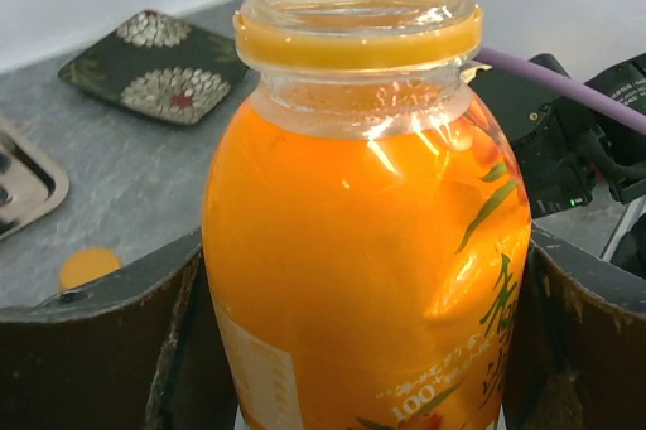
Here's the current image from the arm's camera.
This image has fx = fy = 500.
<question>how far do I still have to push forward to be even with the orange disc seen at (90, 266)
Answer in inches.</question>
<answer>3.0</answer>
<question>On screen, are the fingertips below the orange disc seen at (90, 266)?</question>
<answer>no</answer>
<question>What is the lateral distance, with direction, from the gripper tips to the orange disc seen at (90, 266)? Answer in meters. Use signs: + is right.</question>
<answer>-0.206</answer>
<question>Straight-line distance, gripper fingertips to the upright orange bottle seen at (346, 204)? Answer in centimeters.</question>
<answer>7.5</answer>
